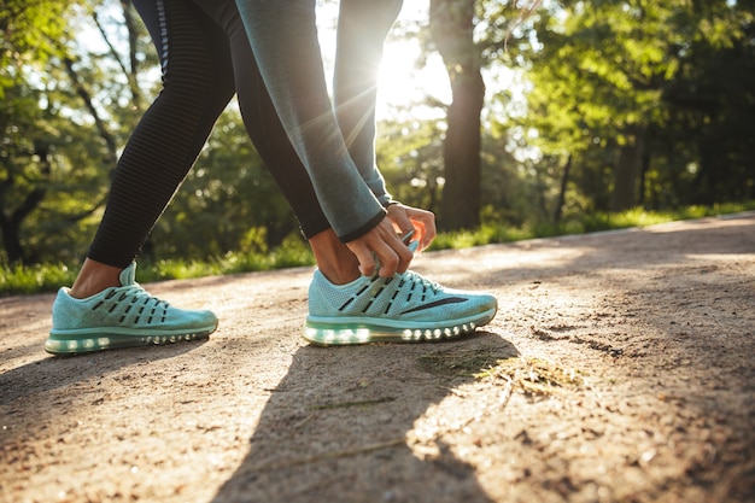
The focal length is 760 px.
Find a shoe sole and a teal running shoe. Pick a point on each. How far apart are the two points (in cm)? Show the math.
Shoe sole: pixel (387, 329), depth ≈ 104.2 cm
Teal running shoe: pixel (391, 311), depth ≈ 104.5 cm
Difference in the image plane ≈ 2.5 cm
Depth difference = 104.5 - 104.2 = 0.3 cm
Total distance = √(difference in the image plane² + depth difference²) = √(2.5² + 0.3²) = 2.5 cm
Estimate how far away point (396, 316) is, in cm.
104.4
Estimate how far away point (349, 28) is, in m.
1.168
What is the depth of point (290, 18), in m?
0.920
